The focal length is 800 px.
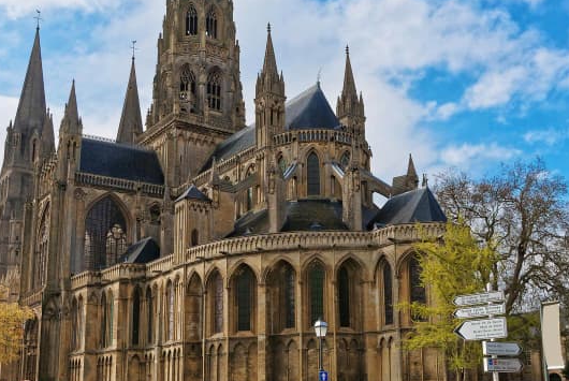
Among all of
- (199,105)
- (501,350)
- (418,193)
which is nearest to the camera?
(501,350)

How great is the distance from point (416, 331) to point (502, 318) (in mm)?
24023

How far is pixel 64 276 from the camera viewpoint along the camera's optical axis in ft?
205

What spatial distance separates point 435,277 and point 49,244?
3702 centimetres

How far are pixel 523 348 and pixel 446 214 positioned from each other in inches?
443

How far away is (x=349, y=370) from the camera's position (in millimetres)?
44095

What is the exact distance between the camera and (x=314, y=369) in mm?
44014

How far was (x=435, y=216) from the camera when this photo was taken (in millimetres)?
45187

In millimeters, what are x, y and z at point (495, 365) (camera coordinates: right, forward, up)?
(4871, 18584, -4037)

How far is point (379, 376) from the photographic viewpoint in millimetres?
43593

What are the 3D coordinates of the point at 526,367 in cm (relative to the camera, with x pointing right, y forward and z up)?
(1857, 6167, -1357)

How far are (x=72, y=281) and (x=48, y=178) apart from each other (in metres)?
12.0

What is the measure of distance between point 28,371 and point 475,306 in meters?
52.9

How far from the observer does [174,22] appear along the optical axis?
247 ft

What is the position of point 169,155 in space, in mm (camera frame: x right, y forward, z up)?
(-9995, 69887, 3084)

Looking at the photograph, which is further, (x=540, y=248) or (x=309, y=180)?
(x=309, y=180)

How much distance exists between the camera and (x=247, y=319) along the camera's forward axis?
154ft

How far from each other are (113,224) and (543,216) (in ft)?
120

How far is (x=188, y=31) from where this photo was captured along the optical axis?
75938 millimetres

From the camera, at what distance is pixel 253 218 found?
171 ft

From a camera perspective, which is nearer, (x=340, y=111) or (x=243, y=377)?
(x=243, y=377)

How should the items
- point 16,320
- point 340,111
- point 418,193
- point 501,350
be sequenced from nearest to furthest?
1. point 501,350
2. point 16,320
3. point 418,193
4. point 340,111
